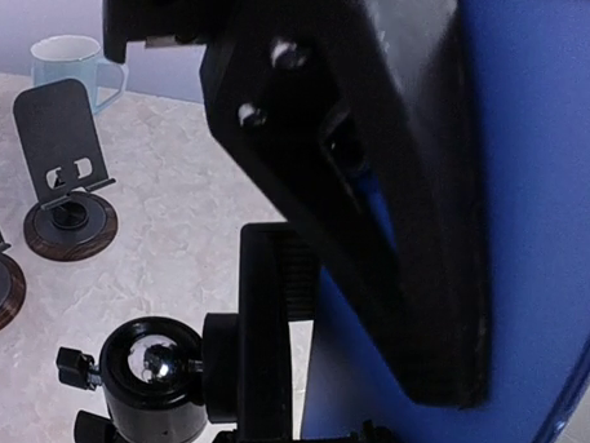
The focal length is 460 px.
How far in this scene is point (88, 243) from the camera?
0.383 meters

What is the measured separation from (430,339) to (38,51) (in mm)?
526

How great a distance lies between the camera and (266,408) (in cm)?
8.8

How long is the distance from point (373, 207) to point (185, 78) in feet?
2.222

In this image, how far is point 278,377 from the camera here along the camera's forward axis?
9.3cm

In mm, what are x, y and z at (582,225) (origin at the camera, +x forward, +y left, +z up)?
(48, -35, 0)

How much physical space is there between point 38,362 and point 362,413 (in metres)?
0.288

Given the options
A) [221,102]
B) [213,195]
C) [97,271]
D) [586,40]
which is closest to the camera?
[586,40]

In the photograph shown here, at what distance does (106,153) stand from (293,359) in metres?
0.327

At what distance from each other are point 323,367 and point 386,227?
0.051 m

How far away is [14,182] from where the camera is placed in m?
0.424

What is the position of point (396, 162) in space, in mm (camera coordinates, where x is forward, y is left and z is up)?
(61, -14, 8)

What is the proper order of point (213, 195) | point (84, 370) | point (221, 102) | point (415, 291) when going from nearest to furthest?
1. point (415, 291)
2. point (221, 102)
3. point (84, 370)
4. point (213, 195)

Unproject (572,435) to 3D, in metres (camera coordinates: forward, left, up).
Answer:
(0.345, -0.264, -0.204)

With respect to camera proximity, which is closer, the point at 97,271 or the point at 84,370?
the point at 84,370

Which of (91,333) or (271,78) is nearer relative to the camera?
(271,78)

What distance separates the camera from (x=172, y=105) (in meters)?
0.622

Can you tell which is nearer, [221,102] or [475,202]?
[475,202]

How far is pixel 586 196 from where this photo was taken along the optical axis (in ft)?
0.155

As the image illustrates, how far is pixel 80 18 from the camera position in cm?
62.4

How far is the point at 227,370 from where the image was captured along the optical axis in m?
0.104

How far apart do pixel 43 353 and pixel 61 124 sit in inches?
7.22

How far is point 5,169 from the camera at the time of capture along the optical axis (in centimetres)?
43.5
